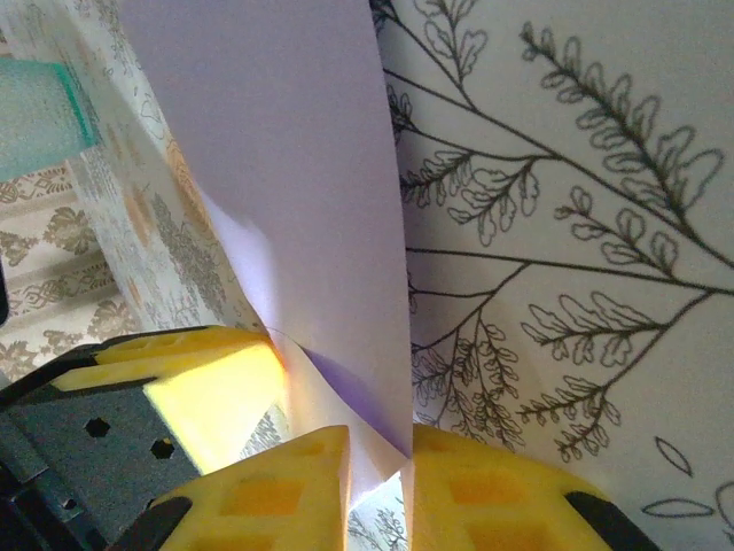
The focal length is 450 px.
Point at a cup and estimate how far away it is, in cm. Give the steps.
Position in the image: (34, 109)
Edges: (50, 62), (50, 167)
Size in pixels = 167 − 62 = 105 px
Actual size ≈ 6.4 cm
Distance from the camera = focal length × actual size / size in pixels = 450 × 6.4 / 105 = 27.4 cm
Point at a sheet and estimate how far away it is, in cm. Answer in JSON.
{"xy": [275, 149], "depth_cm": 9.9}
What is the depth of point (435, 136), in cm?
6.4
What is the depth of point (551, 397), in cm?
6.5
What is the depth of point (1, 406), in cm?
13.1
